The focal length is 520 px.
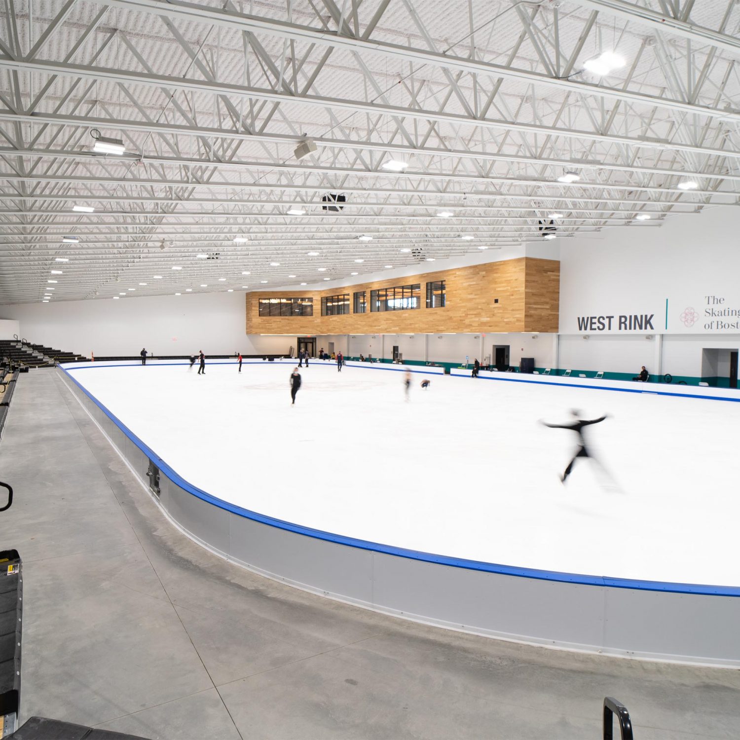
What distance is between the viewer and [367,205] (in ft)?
54.2

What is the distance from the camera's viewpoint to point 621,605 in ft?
11.4

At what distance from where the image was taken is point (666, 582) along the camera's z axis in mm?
3639

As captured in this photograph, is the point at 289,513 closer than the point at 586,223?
Yes

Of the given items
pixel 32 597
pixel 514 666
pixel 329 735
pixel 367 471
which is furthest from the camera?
pixel 367 471

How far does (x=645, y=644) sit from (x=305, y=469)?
574cm

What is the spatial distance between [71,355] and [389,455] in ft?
141

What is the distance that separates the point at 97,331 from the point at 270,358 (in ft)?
49.9

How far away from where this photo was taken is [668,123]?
1425cm

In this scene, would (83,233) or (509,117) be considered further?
(83,233)

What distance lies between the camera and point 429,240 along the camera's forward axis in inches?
939

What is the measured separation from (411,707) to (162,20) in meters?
8.72

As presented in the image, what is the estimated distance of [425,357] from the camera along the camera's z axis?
120ft

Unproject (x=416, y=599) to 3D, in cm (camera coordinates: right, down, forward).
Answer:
(35, 175, 393)

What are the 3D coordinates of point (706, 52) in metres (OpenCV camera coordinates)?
(6.69, -6.31, 10.27)

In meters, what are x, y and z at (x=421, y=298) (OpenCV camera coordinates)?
(3.41, -4.71, 34.12)

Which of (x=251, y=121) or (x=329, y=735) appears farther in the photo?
(x=251, y=121)

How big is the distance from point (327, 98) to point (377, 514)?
6015 millimetres

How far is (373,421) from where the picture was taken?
44.4 feet

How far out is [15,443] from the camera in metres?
10.7

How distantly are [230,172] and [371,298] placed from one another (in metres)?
23.1

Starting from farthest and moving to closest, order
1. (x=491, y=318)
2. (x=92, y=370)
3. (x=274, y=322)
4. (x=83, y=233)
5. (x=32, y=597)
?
(x=274, y=322) → (x=92, y=370) → (x=491, y=318) → (x=83, y=233) → (x=32, y=597)

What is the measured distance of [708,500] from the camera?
7.01m
